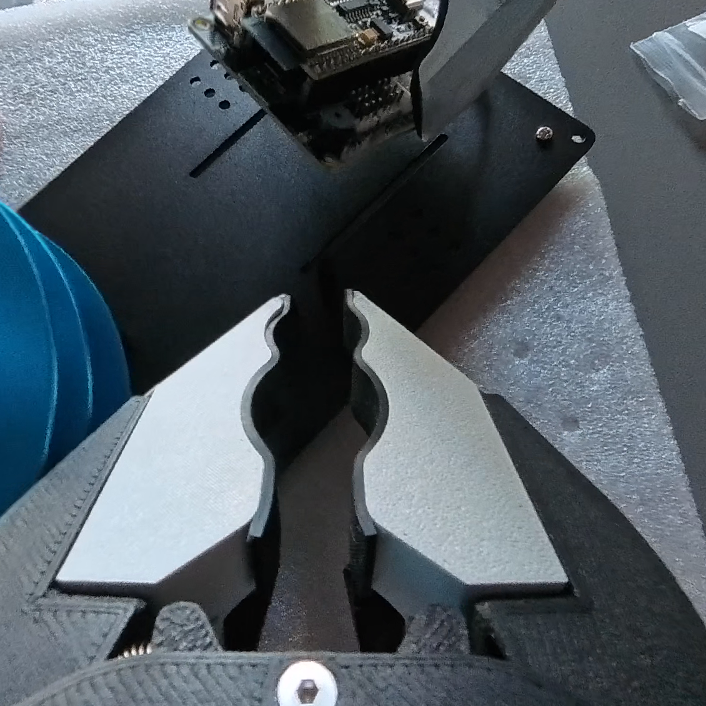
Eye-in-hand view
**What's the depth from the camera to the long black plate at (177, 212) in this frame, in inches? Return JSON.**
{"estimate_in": 6.5}

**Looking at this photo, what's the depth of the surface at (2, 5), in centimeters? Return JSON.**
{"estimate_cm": 19.9}

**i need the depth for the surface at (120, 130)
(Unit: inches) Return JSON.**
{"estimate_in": 6.9}

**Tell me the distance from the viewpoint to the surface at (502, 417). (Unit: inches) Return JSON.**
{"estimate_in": 3.6}

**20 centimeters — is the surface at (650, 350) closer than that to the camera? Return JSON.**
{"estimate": true}

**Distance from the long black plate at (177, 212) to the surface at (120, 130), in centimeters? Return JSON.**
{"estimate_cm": 4.2}

